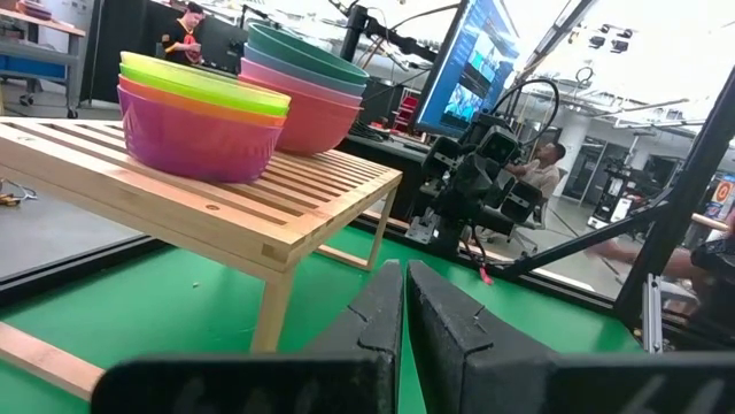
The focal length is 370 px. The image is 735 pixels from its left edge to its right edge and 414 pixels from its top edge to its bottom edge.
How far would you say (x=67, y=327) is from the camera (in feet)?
1.088

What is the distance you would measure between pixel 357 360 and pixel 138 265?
1.669ft

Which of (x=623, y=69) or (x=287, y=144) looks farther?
(x=623, y=69)

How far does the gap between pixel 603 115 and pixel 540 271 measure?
451.0 centimetres

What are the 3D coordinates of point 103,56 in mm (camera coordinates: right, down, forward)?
(-3427, -1975, 4726)

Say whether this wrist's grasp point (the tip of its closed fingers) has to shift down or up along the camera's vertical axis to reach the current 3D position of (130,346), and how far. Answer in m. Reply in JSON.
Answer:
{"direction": "down", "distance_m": 0.103}

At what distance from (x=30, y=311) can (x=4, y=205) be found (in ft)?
8.721

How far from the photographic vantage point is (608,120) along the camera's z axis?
440.9cm

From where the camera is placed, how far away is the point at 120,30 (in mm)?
4757

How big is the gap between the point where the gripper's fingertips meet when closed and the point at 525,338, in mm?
49

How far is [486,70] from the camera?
4.119ft

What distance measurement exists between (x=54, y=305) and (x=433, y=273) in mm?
418

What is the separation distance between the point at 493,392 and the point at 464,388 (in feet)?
0.037

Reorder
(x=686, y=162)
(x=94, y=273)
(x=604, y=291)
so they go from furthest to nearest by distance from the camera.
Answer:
(x=604, y=291), (x=686, y=162), (x=94, y=273)

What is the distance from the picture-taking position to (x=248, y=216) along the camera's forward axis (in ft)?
0.719

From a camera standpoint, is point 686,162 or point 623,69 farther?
point 623,69

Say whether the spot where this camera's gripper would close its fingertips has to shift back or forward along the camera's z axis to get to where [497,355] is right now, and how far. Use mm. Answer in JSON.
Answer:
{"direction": "back", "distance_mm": 53}

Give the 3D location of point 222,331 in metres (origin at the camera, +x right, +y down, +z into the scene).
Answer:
(-0.153, 0.125, 0.382)

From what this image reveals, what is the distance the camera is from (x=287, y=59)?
1.247 ft

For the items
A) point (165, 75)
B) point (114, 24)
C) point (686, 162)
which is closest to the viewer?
point (165, 75)

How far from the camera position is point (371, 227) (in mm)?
797

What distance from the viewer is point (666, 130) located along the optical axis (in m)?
4.256

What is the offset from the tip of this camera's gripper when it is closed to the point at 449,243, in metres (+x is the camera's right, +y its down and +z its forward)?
(0.152, 0.047, 0.656)

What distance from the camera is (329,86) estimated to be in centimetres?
39.8

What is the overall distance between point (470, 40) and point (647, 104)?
4.385 metres

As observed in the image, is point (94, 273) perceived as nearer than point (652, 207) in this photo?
Yes

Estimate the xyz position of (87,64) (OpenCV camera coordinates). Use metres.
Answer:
(-3.568, -1.838, 4.640)
